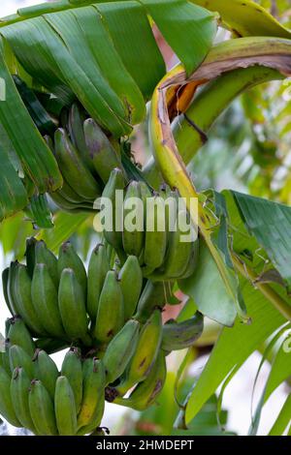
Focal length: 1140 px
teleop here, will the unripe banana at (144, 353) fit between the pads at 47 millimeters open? yes
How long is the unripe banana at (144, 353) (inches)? I'd put the unripe banana at (144, 353) at 5.5 inches.
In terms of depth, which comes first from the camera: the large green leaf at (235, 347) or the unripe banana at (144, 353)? The unripe banana, it seems.
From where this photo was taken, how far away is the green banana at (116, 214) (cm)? Depth: 171.2 centimeters.
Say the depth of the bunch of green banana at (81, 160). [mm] 1802 millimeters from the camera.
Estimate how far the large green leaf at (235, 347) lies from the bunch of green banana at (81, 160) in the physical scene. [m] That's roughly 0.495 meters.
